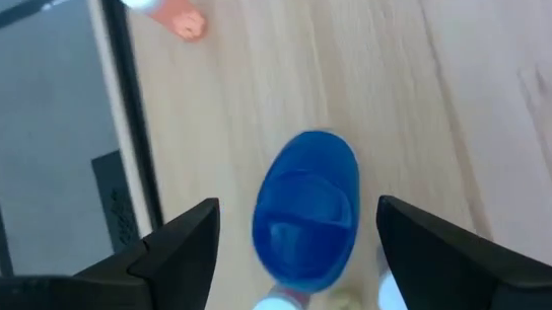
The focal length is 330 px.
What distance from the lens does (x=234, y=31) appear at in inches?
8.82

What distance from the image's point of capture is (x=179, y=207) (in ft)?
0.762

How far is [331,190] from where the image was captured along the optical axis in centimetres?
12.0

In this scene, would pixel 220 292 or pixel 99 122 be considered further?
pixel 99 122

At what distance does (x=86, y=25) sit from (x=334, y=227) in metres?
1.539

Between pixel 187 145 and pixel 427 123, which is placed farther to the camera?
pixel 187 145

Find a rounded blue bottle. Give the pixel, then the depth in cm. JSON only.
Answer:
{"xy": [307, 213], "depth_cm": 12.0}

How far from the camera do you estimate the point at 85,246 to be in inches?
52.03

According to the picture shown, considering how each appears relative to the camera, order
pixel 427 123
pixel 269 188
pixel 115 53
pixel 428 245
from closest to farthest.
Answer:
1. pixel 428 245
2. pixel 269 188
3. pixel 427 123
4. pixel 115 53

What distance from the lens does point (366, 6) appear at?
0.204m

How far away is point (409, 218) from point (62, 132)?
5.145 feet

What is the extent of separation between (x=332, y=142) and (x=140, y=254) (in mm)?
93

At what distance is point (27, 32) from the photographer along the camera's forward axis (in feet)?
4.548

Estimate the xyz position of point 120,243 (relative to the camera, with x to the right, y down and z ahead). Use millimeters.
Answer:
(-298, 170, 618)

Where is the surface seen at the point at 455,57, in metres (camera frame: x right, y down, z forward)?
(0.127, -0.069, 0.234)

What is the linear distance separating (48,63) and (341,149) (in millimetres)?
1625

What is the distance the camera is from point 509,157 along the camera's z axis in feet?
0.739

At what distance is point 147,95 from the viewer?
9.42 inches
